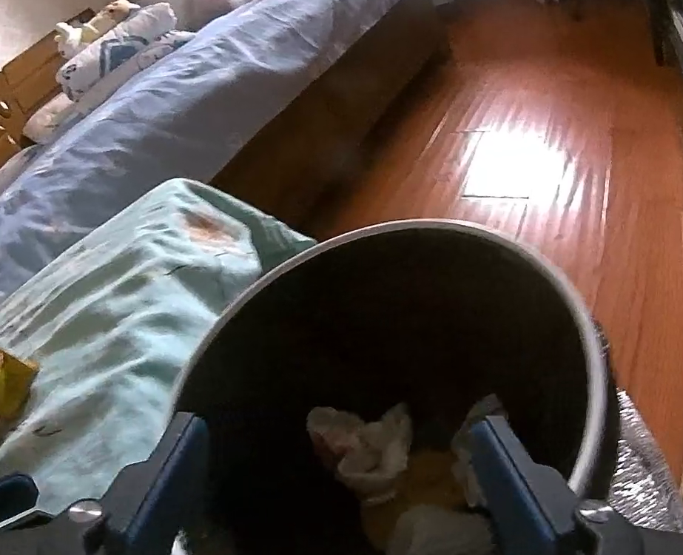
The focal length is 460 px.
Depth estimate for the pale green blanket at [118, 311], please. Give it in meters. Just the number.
0.258
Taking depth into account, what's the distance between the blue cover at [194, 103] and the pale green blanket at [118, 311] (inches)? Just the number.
23.1
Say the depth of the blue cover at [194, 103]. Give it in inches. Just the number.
28.7
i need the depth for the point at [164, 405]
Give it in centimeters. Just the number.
21.0
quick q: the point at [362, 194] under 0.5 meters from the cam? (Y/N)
N
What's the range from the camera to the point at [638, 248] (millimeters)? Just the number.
672
